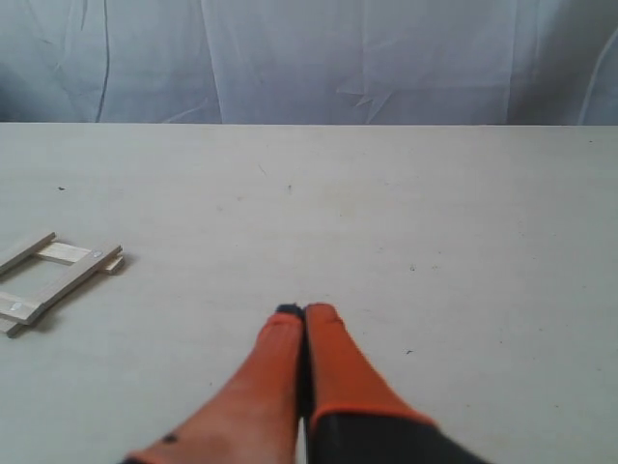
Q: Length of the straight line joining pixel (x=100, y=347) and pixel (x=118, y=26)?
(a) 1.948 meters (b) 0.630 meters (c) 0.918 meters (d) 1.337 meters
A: b
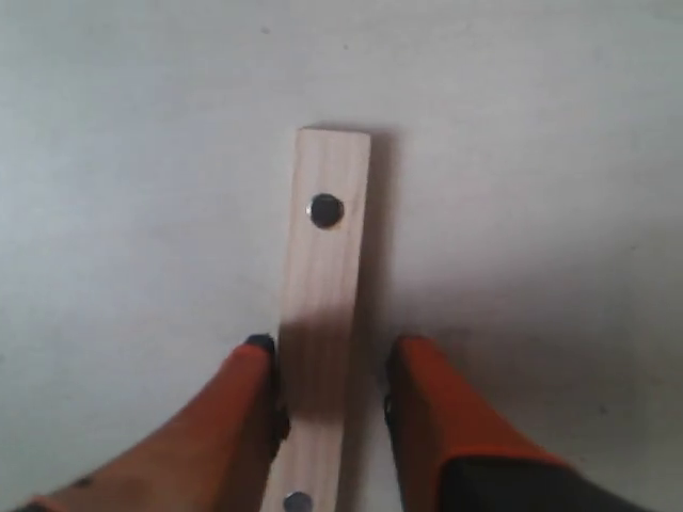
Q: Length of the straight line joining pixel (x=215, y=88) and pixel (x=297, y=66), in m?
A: 0.020 meters
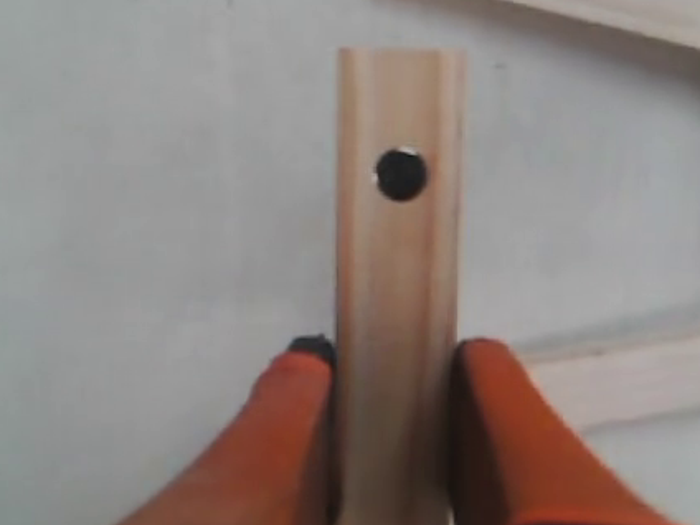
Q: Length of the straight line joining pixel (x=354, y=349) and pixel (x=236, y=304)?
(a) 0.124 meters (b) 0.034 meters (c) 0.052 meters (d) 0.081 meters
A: d
